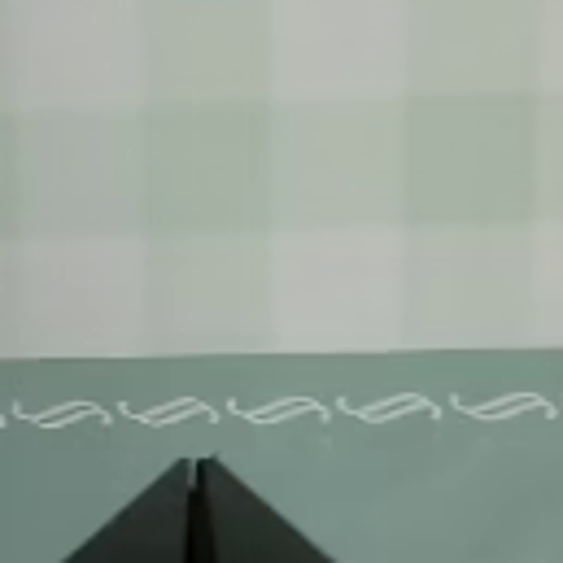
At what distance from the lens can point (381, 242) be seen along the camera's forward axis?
329mm

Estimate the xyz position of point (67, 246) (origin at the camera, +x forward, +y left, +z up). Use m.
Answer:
(0.329, 0.071, 0.012)

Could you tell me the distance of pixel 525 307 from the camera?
0.33 metres

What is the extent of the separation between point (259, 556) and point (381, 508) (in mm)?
207

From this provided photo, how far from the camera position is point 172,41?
1.045 ft

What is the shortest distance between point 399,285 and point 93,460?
120 mm

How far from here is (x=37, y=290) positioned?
33.2 cm

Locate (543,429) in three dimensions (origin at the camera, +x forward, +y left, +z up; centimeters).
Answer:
(34.1, -8.6, -4.9)

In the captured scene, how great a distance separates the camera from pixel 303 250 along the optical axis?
330 mm

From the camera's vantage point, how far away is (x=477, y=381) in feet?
1.11

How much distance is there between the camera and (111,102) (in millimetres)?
321

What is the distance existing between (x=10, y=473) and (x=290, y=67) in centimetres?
16.8

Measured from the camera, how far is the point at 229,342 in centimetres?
33.5

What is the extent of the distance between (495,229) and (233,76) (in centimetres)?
9.7

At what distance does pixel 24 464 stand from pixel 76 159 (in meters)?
0.11

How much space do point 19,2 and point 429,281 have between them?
0.526 ft

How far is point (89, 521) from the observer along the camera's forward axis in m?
0.34

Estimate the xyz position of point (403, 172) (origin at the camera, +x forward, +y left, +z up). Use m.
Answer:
(0.325, -0.039, 0.035)
